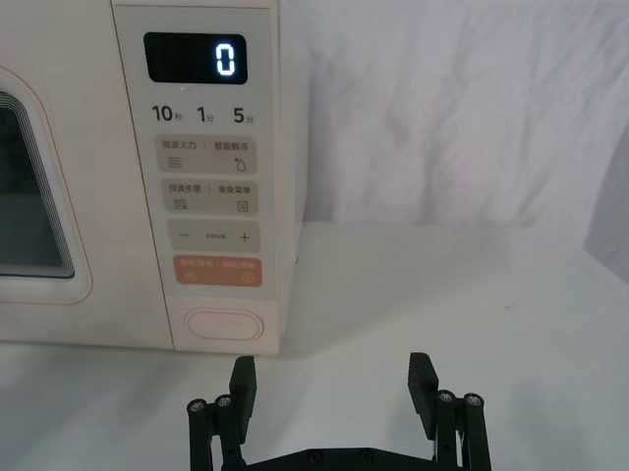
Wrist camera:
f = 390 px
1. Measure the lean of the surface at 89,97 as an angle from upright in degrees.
1 degree
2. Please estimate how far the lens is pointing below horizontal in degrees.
26 degrees
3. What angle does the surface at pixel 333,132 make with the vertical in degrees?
0 degrees
